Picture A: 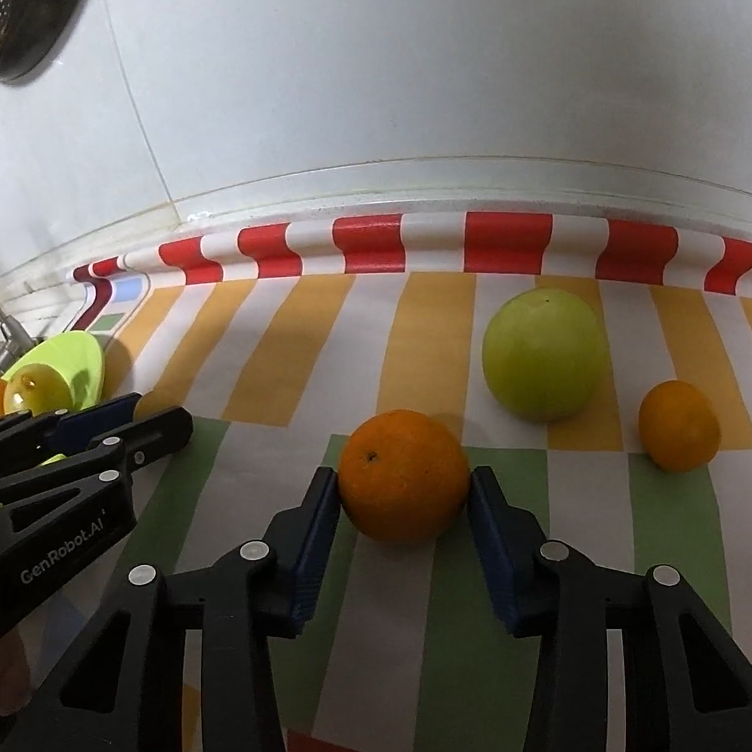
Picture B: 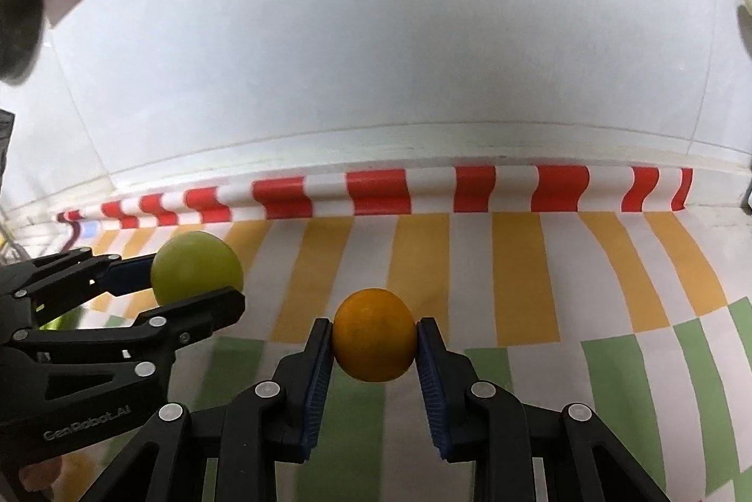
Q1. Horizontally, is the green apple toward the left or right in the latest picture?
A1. left

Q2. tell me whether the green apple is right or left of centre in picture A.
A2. right

